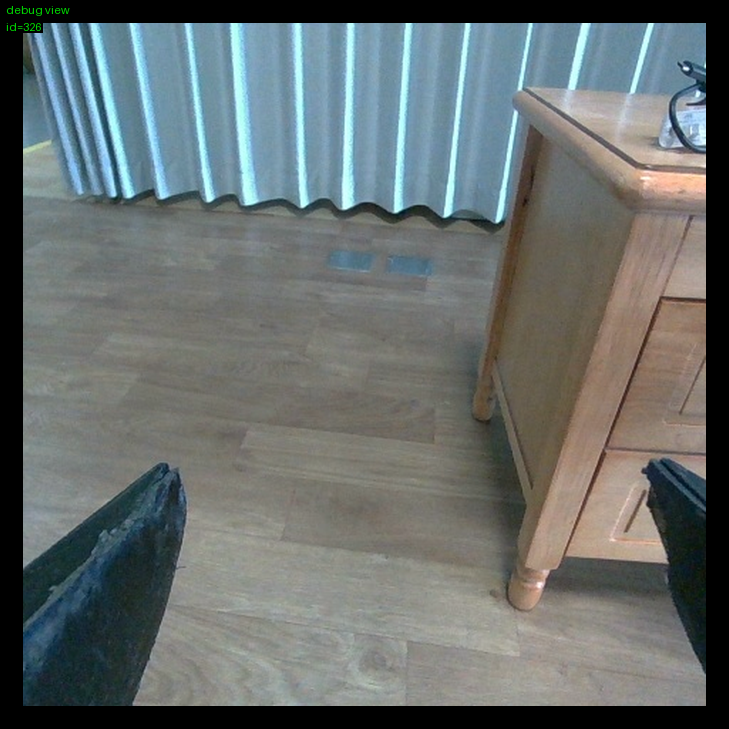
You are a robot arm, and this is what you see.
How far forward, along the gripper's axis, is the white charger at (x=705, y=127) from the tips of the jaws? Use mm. 360
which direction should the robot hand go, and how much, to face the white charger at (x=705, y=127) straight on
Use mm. right: 245 and up: 17
